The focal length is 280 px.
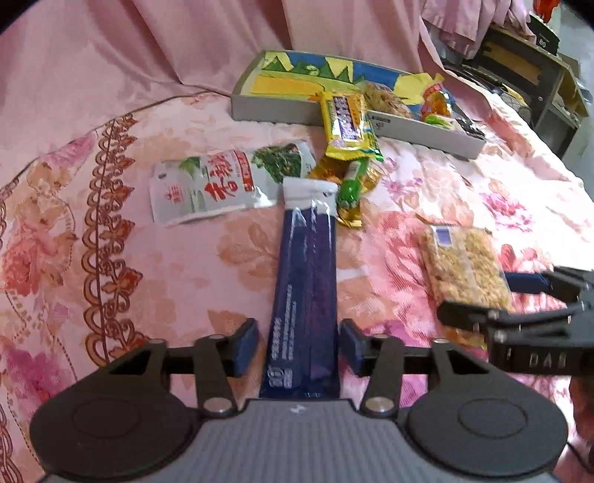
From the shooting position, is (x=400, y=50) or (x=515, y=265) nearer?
(x=515, y=265)

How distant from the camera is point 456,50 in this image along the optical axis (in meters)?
0.605

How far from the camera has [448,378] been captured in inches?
2.55

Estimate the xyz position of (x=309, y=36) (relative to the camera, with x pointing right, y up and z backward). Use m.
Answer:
(0.021, 0.420, -0.396)

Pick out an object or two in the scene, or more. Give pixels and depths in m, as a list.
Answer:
- floral bedspread (111, 222): 0.191 m
- long blue sachet (304, 293): 0.167 m
- white pickle packet (222, 182): 0.214 m
- green sausage (351, 182): 0.216 m

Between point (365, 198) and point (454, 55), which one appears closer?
point (365, 198)

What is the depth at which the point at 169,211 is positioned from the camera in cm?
19.9

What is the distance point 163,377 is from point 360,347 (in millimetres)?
71

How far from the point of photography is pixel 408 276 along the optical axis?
0.663ft

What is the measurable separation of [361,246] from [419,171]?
145mm

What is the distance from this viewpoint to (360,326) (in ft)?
0.561

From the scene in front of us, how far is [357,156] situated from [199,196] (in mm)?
146

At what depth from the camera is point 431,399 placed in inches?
2.24

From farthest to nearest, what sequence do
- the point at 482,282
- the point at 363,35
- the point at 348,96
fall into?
the point at 363,35, the point at 348,96, the point at 482,282

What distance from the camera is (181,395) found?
0.132m

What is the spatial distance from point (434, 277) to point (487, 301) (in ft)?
0.155

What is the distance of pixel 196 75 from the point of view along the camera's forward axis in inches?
15.07

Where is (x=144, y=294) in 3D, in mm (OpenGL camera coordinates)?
(-103, -25, -162)
